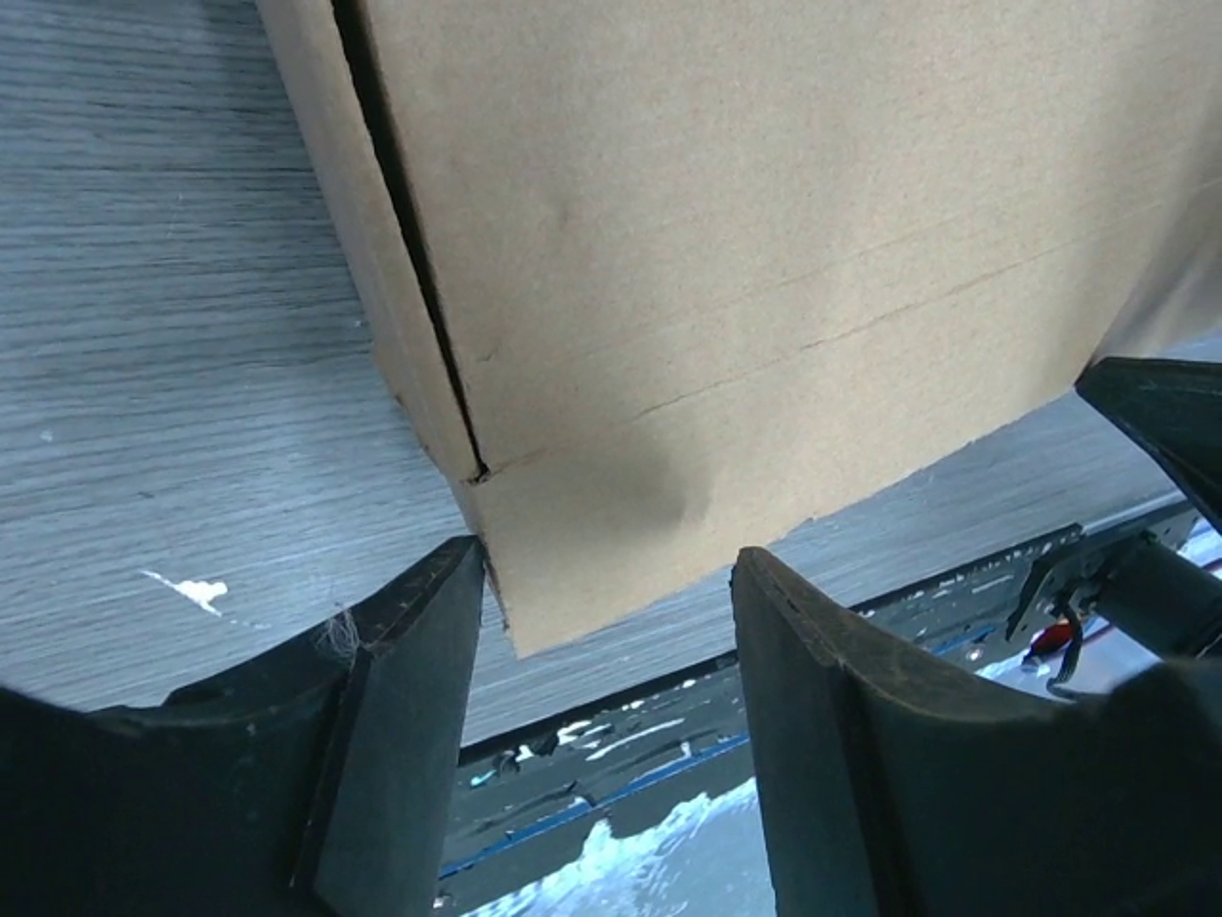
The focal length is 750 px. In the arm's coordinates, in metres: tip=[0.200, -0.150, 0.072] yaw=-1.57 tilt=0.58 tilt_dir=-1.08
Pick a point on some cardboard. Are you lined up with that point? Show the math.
Cardboard: at (753, 256)
Going straight down, the gripper lands at: (600, 547)
Offset right in the image ≈ 0.029 m
Offset up in the image ≈ 0.055 m
Image right, in the arm's axes = (cos(yaw), sin(yaw)) = (cos(-1.57), sin(-1.57)) = (0.001, -1.000)
Image up, in the arm's axes = (-sin(yaw), cos(yaw)) = (1.000, 0.001)
Move = offset right × image right + offset up × image up = 0.029 × (0.001, -1.000) + 0.055 × (1.000, 0.001) = (0.055, -0.029) m
Goal = tip + move = (0.200, -0.150) + (0.055, -0.029) = (0.255, -0.179) m
Distance to move = √(0.055² + (-0.029)²) = 0.062 m
Lined up (within 0.02 m)? 0.062 ≥ 0.02, so no
